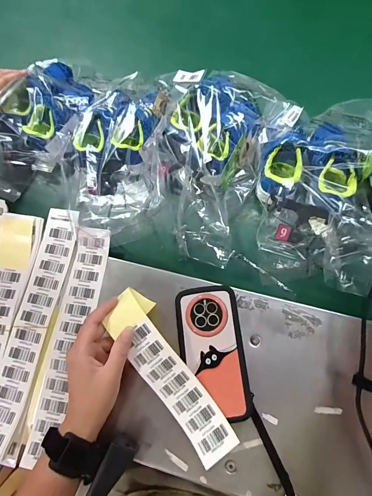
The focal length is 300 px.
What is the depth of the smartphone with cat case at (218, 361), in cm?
38.2
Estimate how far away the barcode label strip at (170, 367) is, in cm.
36.8
